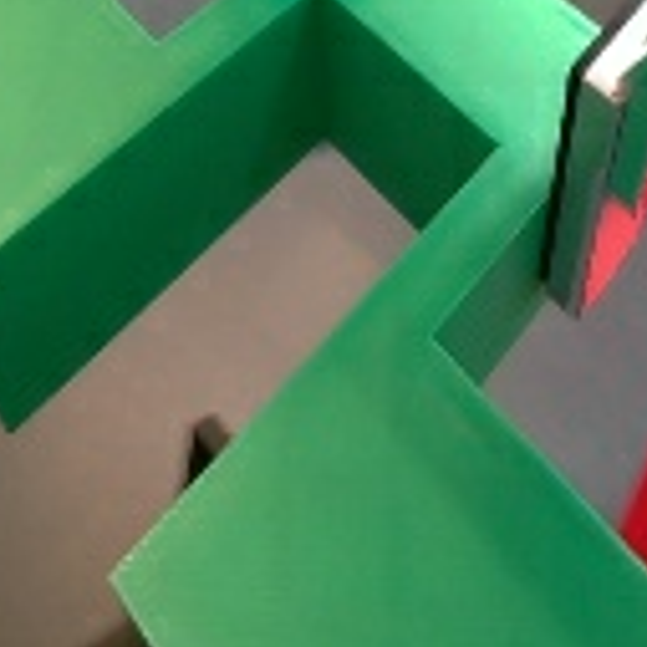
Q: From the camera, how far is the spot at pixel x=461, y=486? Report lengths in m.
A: 0.094 meters
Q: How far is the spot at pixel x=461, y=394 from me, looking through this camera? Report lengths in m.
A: 0.100 meters
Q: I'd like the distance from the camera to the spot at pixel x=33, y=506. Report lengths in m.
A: 0.225 meters
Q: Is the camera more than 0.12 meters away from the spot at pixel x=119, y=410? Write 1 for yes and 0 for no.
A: 1
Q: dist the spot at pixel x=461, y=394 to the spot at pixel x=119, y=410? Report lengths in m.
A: 0.179 meters
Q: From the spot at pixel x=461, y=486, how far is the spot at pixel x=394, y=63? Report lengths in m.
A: 0.058 meters
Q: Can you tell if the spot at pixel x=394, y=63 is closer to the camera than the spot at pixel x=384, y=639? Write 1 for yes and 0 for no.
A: 0
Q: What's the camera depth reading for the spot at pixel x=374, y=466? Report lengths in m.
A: 0.095 meters
